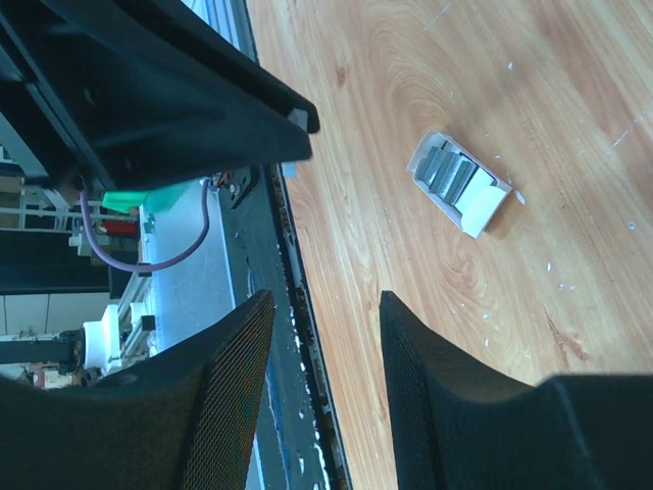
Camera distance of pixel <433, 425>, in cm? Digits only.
5.7

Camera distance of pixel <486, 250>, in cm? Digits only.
23.6

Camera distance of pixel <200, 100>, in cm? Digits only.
16.0

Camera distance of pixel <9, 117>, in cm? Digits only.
15.2

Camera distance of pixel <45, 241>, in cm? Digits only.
441.0

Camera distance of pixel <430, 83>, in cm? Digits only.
27.5

